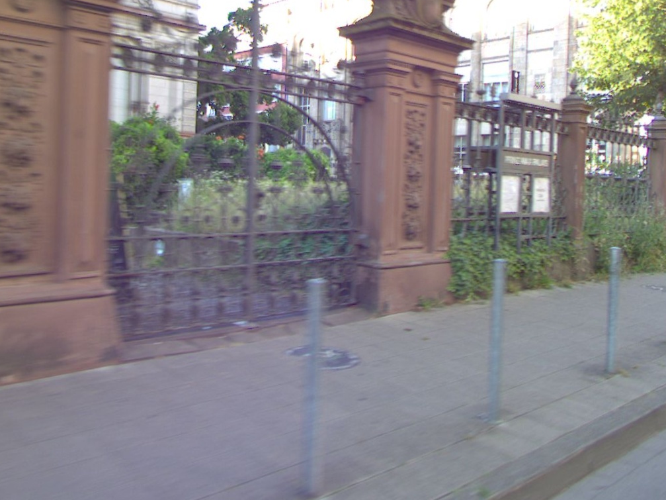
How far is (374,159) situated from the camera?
6.65 metres

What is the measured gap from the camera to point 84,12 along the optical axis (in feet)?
13.6

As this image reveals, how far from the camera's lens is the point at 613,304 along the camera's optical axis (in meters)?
7.92

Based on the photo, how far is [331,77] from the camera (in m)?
6.19

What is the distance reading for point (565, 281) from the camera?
911cm

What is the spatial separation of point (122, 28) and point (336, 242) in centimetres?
347

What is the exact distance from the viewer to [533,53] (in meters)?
49.0

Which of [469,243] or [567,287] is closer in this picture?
[469,243]

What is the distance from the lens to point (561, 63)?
47530 mm

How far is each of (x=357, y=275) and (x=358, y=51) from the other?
2200mm

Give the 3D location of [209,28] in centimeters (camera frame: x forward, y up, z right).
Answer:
(520, 175, -101)

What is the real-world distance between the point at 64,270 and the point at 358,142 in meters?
3.37

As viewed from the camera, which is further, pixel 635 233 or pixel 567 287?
pixel 635 233

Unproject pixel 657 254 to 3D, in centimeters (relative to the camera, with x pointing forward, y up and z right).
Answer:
(1142, -3, 524)

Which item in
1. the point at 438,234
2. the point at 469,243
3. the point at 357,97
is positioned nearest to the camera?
the point at 357,97

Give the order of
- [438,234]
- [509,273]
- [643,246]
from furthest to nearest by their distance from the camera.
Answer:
[643,246] > [509,273] > [438,234]

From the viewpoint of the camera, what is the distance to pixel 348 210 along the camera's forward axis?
258 inches

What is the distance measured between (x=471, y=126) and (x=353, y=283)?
2.68 m

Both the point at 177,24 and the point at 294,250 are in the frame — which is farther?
the point at 294,250

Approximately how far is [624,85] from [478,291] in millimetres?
12259

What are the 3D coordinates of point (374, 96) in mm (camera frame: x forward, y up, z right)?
(6595, 1491, 415)

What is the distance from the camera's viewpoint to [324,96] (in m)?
6.18

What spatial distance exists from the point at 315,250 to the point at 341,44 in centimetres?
214
